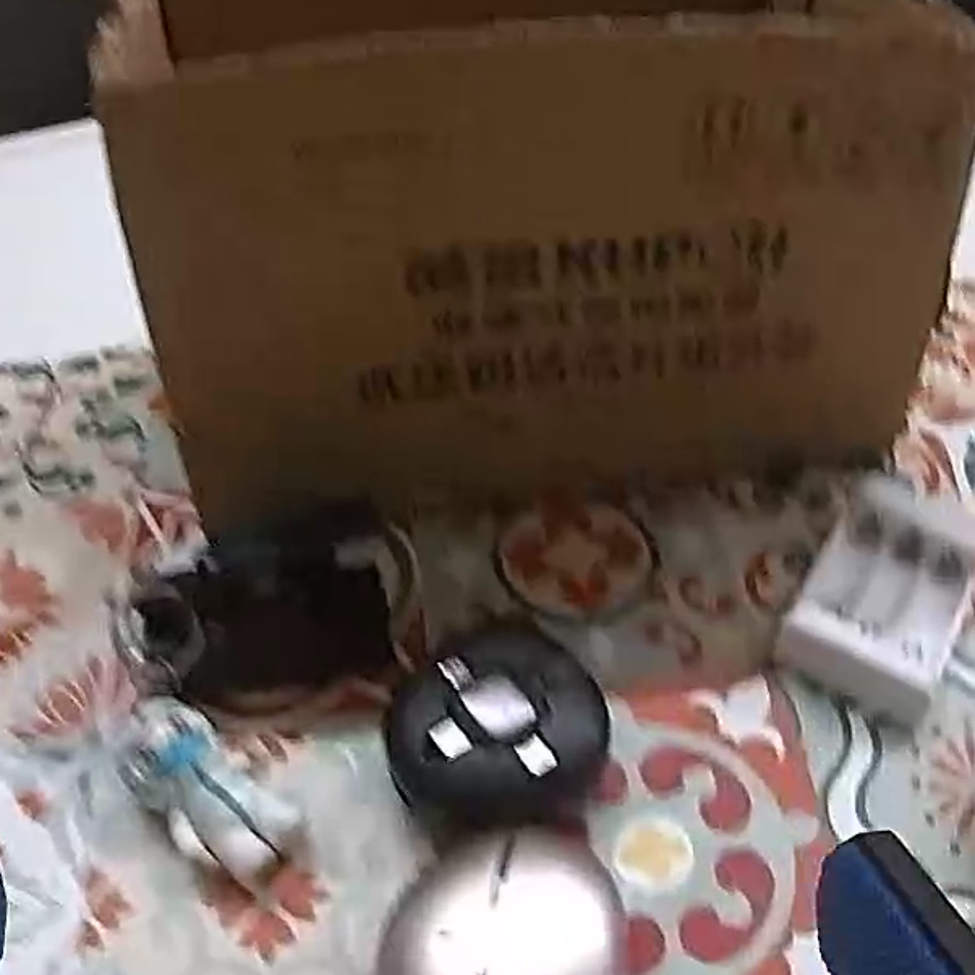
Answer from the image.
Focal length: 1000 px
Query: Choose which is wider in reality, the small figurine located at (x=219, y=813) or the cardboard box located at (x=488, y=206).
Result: cardboard box
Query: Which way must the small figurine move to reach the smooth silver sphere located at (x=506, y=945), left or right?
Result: right
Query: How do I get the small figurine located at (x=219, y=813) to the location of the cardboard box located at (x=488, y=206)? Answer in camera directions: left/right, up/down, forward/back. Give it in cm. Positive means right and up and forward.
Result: 6.3, 14.3, 0.3
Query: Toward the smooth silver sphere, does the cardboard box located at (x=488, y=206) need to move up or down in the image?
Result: down
